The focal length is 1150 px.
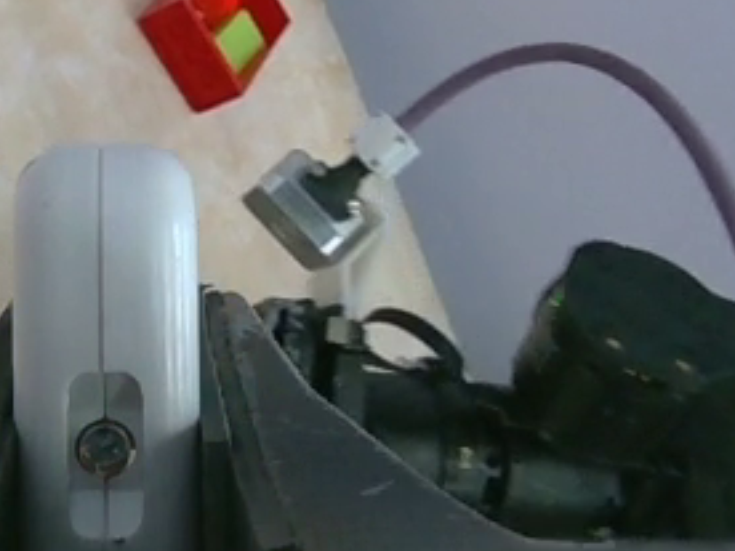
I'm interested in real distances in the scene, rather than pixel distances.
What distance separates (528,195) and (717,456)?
1.539 feet

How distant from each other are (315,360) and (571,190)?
0.480m

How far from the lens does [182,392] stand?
0.335ft

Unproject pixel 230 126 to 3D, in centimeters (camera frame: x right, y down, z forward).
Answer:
(-8.1, -8.7, 66.7)

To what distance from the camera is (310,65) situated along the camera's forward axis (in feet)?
2.550

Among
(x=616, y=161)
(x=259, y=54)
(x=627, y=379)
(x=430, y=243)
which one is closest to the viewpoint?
(x=627, y=379)

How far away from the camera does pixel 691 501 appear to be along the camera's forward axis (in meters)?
0.410

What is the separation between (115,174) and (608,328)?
0.994ft

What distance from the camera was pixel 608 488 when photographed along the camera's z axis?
42.3 cm

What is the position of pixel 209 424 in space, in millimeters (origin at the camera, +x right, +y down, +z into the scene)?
(-15, 14, 106)

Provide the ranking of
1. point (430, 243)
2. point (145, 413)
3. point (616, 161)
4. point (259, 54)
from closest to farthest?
point (145, 413) < point (259, 54) < point (616, 161) < point (430, 243)

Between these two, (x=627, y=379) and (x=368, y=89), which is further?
(x=368, y=89)

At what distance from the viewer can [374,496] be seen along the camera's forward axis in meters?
0.097

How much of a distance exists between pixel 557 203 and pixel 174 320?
0.774 meters

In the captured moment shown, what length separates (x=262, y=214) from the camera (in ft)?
1.463

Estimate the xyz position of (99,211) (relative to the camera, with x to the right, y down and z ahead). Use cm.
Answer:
(-2.4, -0.6, 10.1)

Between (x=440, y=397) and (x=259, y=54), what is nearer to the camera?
(x=440, y=397)

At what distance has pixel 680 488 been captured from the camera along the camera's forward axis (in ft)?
1.361

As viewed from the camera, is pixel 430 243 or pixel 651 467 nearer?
pixel 651 467

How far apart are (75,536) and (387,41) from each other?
31.48 inches

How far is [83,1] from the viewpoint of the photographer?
57.6 cm

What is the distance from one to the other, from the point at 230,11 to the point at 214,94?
0.220 ft

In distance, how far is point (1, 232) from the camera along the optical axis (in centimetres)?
48.2
